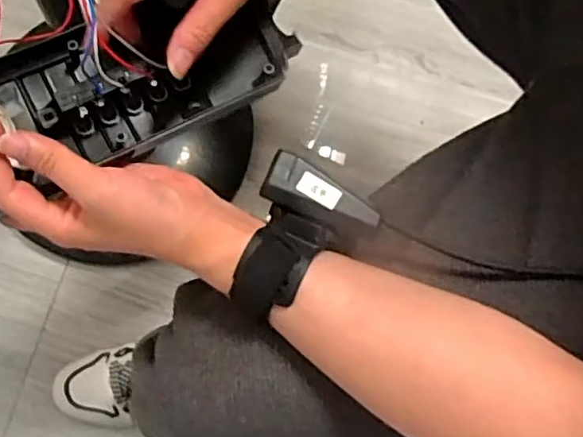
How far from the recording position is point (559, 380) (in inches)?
11.96

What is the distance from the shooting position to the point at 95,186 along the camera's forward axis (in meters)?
0.311

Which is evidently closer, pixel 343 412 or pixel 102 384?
pixel 343 412

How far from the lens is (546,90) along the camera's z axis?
0.414 metres

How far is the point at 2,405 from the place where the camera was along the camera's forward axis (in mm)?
815

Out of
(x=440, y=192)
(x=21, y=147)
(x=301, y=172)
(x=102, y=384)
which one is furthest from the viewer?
(x=102, y=384)

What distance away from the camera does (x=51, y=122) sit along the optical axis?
35.8cm

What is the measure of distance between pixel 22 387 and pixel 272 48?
0.653m

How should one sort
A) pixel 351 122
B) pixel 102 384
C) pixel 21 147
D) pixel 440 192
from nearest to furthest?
1. pixel 21 147
2. pixel 440 192
3. pixel 102 384
4. pixel 351 122

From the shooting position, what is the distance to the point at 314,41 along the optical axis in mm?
968

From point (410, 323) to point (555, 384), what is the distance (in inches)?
2.66

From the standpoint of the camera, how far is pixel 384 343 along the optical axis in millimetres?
318

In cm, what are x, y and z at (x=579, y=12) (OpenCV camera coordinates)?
(18.5, -13.5, 41.9)

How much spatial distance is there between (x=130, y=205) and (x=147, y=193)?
13 mm

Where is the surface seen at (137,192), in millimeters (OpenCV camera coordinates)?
(-83, -14, 319)

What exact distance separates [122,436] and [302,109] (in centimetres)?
54.4

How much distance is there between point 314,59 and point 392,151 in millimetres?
190

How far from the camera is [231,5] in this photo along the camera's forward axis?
333mm

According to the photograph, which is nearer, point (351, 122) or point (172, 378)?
point (172, 378)

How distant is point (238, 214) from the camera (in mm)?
355

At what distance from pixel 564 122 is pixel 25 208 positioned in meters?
0.331

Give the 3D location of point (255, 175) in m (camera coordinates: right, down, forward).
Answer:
(-0.054, -0.063, 0.891)

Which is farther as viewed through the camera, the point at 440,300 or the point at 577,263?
the point at 577,263
